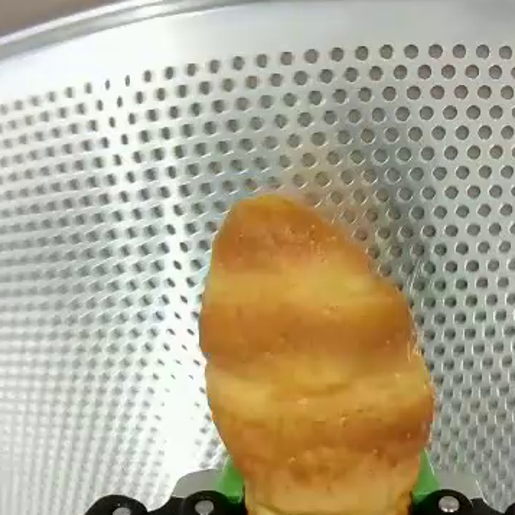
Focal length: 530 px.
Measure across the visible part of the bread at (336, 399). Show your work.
True span ≈ 4.7 cm
Edges: (218, 433), (427, 374)
Apparent span = sqrt((427 - 218)^2 + (433 - 374)^2) = 217 px
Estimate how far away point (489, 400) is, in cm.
21.1
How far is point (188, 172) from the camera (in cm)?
18.0
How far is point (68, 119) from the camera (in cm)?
17.2
